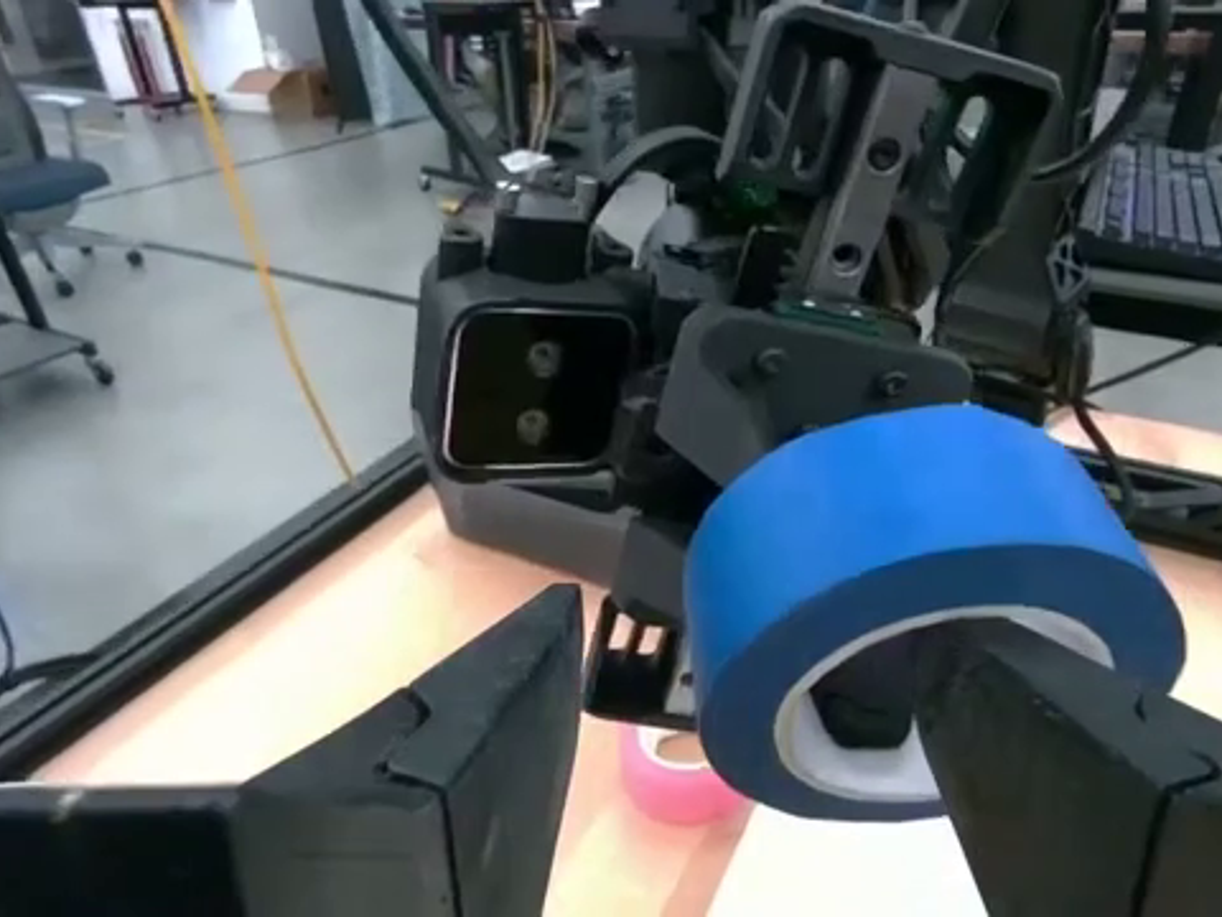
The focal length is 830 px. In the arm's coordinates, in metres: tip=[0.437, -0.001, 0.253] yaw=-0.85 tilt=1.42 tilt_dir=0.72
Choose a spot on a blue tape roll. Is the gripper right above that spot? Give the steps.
Blue tape roll: at (920, 518)
Going straight down, the gripper lands at: (739, 611)
Error right in the image: about 0.018 m
Error up in the image: about -0.010 m, after correcting for the viewing angle (in raw pixels, the point is above the landing spot)
Image right, in the arm's axes = (cos(yaw), sin(yaw)) = (cos(-0.85), sin(-0.85)) = (0.660, -0.751)
Image up, in the arm's axes = (-sin(yaw), cos(yaw)) = (0.751, 0.660)
Move = error right * image right + error up * image up = 0.018 * (0.660, -0.751) + (-0.010) * (0.751, 0.660) = (0.004, -0.020) m
New position = tip + move = (0.437, -0.001) + (0.004, -0.020) = (0.441, -0.021) m
Distance to move = sqrt(0.004^2 + (-0.020)^2) = 0.02040 m
Lined up (within 0.02 m)? 0.02040 >= 0.02, so no
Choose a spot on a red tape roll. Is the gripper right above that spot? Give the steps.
Red tape roll: at (683, 793)
Going straight down, the gripper lands at: (739, 611)
Error right in the image: about 0.002 m
Error up in the image: about 0.160 m, after correcting for the viewing angle (in raw pixels, the point is below the landing spot)
Image right, in the arm's axes = (cos(yaw), sin(yaw)) = (cos(-0.85), sin(-0.85)) = (0.660, -0.751)
Image up, in the arm's axes = (-sin(yaw), cos(yaw)) = (0.751, 0.660)
Move = error right * image right + error up * image up = 0.002 * (0.660, -0.751) + 0.160 * (0.751, 0.660) = (0.121, 0.104) m
New position = tip + move = (0.437, -0.001) + (0.121, 0.104) = (0.558, 0.103) m
Distance to move = sqrt(0.121^2 + 0.104^2) = 0.160 m
Lined up (within 0.02 m)? 0.160 >= 0.02, so no
